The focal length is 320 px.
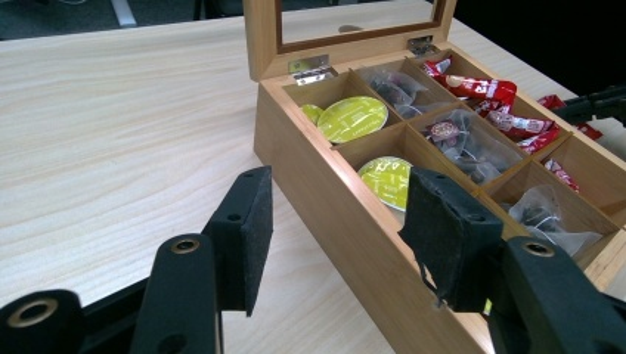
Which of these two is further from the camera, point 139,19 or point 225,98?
point 139,19

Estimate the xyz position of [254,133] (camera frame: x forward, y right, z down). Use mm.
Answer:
(275, -50, -37)

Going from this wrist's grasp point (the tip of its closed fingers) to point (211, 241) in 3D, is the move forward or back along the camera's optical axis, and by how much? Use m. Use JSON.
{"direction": "back", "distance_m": 0.044}

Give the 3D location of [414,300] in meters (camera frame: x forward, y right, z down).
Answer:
(0.169, 0.053, 0.065)

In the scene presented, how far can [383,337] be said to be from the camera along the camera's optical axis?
208 mm

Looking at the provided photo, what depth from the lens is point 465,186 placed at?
21.0cm

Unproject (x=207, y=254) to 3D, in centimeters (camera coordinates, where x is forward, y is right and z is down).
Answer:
(6.5, -2.2, 1.6)

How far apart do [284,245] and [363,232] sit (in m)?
0.073

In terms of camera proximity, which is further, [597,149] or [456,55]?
[456,55]

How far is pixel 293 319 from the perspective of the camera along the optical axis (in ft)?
0.671

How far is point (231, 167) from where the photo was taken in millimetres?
273

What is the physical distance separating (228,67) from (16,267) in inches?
10.31

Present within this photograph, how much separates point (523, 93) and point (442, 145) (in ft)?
0.413

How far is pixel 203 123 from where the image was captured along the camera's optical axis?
0.300 meters

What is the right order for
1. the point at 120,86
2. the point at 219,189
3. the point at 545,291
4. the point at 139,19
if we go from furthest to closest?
the point at 139,19 > the point at 120,86 > the point at 219,189 > the point at 545,291

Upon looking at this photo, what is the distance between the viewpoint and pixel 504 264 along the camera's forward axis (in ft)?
0.227

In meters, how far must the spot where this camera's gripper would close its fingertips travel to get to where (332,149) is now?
0.092

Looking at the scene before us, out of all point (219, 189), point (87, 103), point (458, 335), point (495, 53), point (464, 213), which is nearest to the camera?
point (464, 213)

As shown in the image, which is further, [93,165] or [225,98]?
[225,98]

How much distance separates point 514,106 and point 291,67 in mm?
211

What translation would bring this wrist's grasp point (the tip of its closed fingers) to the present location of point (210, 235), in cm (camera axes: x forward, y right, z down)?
(-4.0, -3.3, 0.6)

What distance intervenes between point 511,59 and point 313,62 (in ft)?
1.417

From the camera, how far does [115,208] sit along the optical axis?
0.753 feet

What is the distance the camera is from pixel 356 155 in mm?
222

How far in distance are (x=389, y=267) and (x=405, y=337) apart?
4.6 cm

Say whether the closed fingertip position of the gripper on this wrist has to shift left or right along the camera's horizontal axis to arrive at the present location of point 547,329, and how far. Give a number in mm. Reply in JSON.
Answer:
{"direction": "right", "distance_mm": 27}

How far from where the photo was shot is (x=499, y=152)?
246 mm
